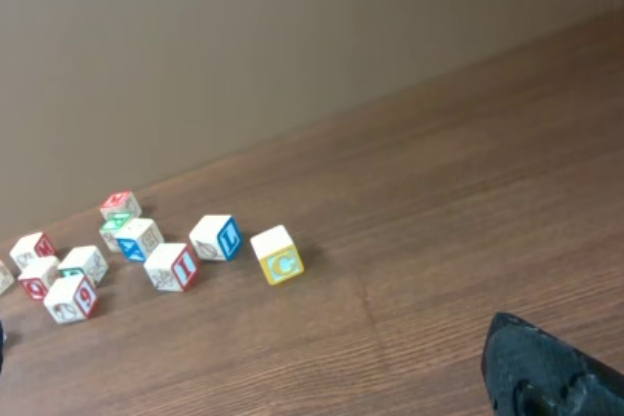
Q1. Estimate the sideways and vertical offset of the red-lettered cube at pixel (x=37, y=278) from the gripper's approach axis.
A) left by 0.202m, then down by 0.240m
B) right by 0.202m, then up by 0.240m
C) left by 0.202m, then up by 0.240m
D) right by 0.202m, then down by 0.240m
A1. A)

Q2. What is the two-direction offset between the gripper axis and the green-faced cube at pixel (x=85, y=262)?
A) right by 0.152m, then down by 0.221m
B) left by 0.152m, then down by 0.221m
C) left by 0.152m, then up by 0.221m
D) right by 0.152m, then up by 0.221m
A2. B)

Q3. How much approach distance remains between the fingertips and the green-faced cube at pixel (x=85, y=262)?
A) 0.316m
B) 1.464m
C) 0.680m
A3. A)

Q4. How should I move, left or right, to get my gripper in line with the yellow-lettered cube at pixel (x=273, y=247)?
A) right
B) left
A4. A)

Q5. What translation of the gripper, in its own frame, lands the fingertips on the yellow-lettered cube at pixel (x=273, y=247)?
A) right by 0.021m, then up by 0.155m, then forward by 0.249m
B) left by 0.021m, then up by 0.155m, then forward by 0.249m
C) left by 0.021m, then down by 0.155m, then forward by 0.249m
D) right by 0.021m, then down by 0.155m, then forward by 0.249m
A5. D)

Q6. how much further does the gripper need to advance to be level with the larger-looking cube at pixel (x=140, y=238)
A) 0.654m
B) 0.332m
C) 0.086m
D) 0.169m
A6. B)

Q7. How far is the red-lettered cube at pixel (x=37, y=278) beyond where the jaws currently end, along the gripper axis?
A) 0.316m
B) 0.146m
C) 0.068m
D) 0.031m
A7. A)

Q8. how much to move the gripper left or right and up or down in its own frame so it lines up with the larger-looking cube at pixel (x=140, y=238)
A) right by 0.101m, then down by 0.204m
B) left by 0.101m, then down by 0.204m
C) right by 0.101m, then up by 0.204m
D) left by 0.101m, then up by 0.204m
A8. B)

